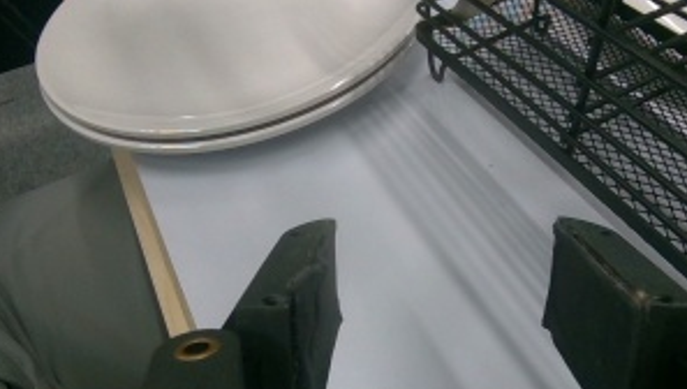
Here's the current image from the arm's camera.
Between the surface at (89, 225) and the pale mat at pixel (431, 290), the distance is 202 millimeters.
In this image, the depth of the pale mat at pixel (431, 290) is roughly 170 millimeters.
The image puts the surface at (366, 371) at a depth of 157 millimeters.
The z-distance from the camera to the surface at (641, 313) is 64 millimeters.
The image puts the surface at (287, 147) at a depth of 228 millimeters.
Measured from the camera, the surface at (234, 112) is 210 millimeters away.
